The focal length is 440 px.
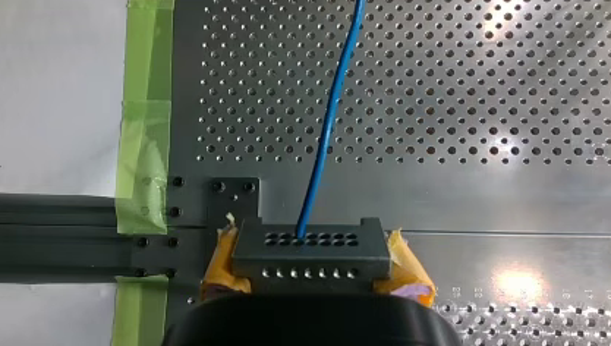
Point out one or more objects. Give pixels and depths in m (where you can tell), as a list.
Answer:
- connector (308, 239)
- perforated table (468, 106): 0.442 m

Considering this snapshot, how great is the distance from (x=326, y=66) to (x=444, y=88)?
0.121 m

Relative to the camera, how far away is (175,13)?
473 millimetres

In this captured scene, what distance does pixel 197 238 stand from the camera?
0.431 meters

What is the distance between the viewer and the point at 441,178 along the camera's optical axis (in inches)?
16.96

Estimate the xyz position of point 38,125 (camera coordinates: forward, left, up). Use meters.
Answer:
(0.460, 0.276, 0.049)

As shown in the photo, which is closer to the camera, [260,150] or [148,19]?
[260,150]

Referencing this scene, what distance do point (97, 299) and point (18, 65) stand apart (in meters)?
0.263

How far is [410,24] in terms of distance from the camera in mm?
460

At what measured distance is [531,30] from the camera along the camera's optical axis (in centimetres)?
45.3

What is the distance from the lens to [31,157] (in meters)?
0.453

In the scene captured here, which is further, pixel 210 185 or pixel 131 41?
pixel 131 41

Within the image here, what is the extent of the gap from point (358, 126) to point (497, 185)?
14.5 cm

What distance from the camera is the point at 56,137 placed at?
0.456 meters

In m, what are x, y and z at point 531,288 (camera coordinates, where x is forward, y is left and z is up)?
(0.408, -0.209, -0.107)

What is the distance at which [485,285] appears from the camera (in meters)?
0.411

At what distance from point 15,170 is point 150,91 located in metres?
0.158
